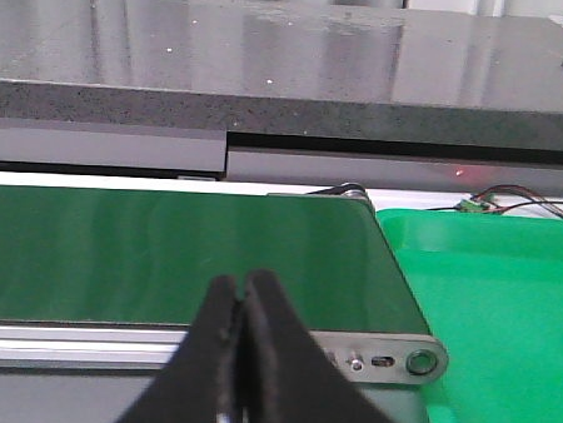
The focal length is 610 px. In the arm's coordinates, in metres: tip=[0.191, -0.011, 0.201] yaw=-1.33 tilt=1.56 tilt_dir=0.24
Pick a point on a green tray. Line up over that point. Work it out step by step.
Green tray: pixel (531, 299)
Where the gripper would land: below the picture
Gap right in the picture: about 0.229 m
Gap up in the picture: about 0.304 m
Picture right, in the arm's axes = (cos(yaw), sin(yaw)) = (cos(-1.33), sin(-1.33)) = (0.238, -0.971)
Picture up, in the arm's axes = (-sin(yaw), cos(yaw)) = (0.971, 0.238)
Move = gap right * picture right + gap up * picture up = 0.229 * (0.238, -0.971) + 0.304 * (0.971, 0.238) = (0.350, -0.150) m
New position = tip + move = (0.191, -0.011) + (0.350, -0.150) = (0.541, -0.161) m
Length of the move = sqrt(0.350^2 + (-0.150)^2) = 0.381 m
Lined up to begin with (within 0.02 m)? 0.381 >= 0.02, so no
